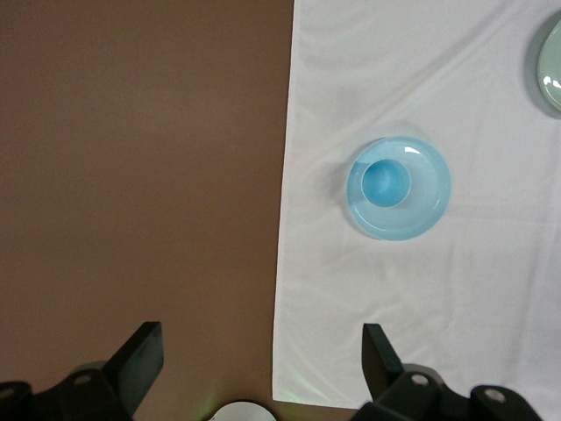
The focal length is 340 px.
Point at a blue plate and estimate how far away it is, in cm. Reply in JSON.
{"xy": [398, 184], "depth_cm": 59.9}
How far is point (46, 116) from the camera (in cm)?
59.4
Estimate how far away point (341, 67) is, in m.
0.572
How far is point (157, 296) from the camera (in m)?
0.653
